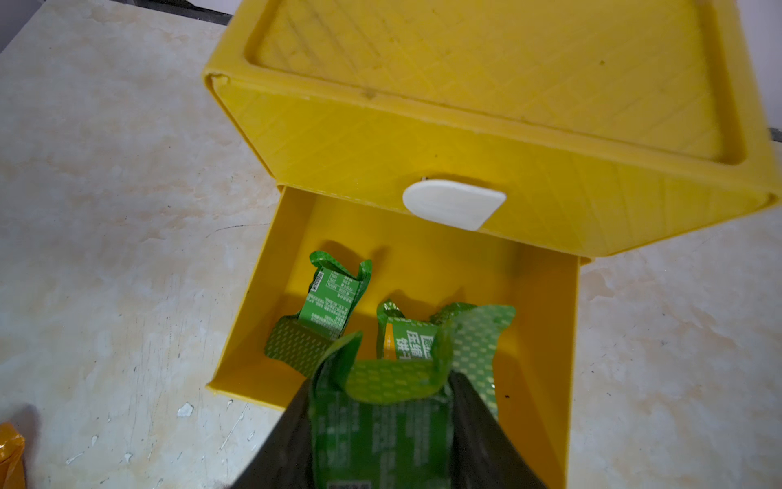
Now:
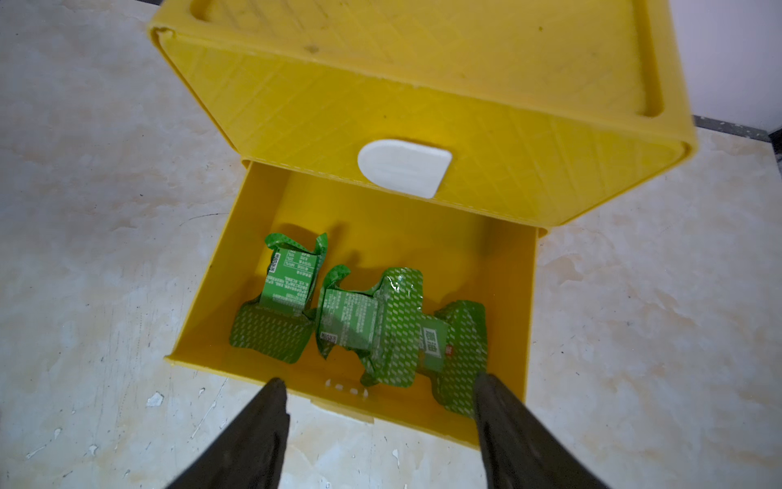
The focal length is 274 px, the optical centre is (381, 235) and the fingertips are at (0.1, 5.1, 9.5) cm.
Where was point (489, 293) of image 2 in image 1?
[520, 312]
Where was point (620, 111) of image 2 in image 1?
[696, 156]
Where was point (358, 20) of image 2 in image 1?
[410, 58]
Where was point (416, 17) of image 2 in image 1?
[470, 54]
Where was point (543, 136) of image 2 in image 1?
[607, 180]
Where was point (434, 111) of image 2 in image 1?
[490, 153]
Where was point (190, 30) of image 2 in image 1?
[244, 76]
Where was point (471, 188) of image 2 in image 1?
[516, 220]
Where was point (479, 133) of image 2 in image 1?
[536, 173]
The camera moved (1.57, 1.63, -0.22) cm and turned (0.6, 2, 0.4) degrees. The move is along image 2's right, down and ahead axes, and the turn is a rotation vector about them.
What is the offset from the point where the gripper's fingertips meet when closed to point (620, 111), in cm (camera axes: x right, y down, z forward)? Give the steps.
Match in image 1: (696, 156)
Lens distortion: small
Without the rotation = (696, 156) rotated by (-0.6, -2, -0.4) degrees = (673, 160)
Shift in x = 673 - 620 = 53 px
Pixels from centre = 673 - 381 = 292 px
Depth = (focal length * move right - pixels from centre * move ahead) / shift = (274 * 1.57 - 292 * (-0.22)) / 53 = (430.18 - (-64.24)) / 53 = 494.42 / 53 = 9.3 cm
Right of the camera ~ 8.2 cm
Down from the camera ~ -3.9 cm
From the fingertips = (right, down, depth) - fingertips = (8.2, -3.9, 9.3) - (0.1, 5.1, 9.5) = (8.1, -9.0, -0.2) cm
Would closing now pinch that exact spot? no
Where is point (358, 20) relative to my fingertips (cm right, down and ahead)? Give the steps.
Match in image 1: (410, 58)
Lens distortion: small
Without the rotation = (410, 58) rotated by (-0.6, -2, -0.4) degrees = (399, 62)
Shift in y = 62 - 20 = 42 px
Pixels from centre = 62 - 235 = -173 px
Depth = (focal length * move down - pixels from centre * move ahead) / shift = (274 * 1.63 - (-173) * (-0.22)) / 42 = (446.62 - 38.06) / 42 = 408.56 / 42 = 9.7 cm
Right of the camera ~ -0.8 cm
Down from the camera ~ -7.1 cm
From the fingertips = (right, down, depth) - fingertips = (-0.8, -7.1, 9.7) - (0.1, 5.1, 9.5) = (-0.9, -12.2, 0.2) cm
Would closing now pinch that exact spot? no
